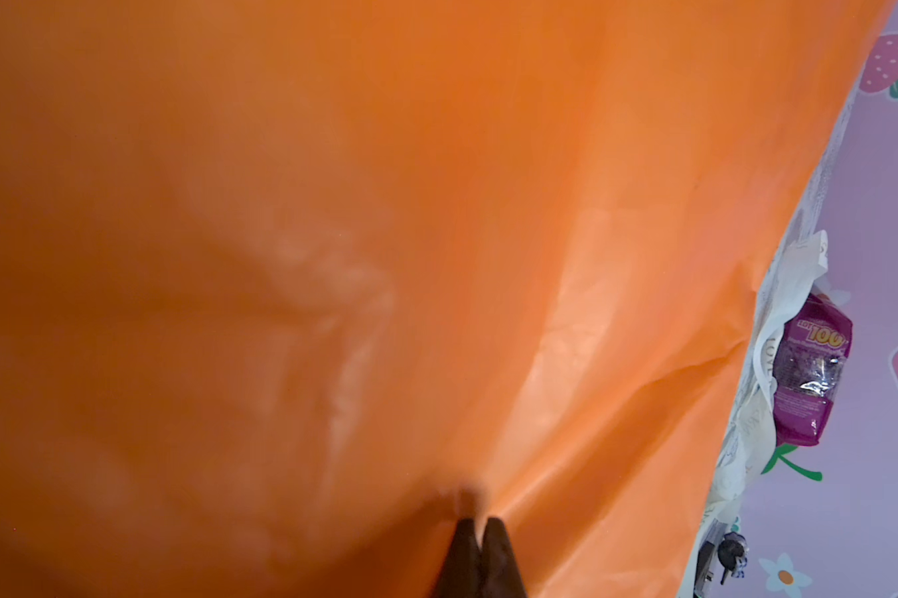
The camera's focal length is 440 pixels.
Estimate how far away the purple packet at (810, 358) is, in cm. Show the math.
Physical size ≈ 16.8 cm
Opposite edges: (785, 443), (829, 299)
Size in pixels = √((829 − 785)² + (443 − 299)²) = 151 px
Distance = focal length × physical size / size in pixels = 440 × 16.8 / 151 = 49.0 cm
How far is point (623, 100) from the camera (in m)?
0.072
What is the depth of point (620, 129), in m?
0.074
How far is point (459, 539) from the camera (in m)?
0.083
